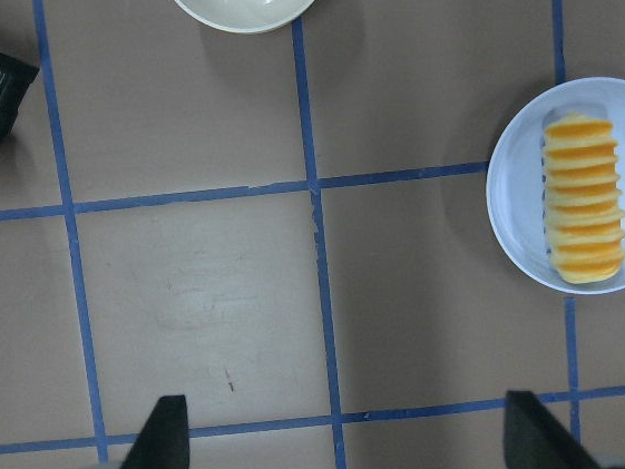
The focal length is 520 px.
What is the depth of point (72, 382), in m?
0.521
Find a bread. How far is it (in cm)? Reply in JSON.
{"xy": [585, 233], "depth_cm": 46.0}
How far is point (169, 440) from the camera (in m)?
0.126
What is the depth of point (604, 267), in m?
0.468
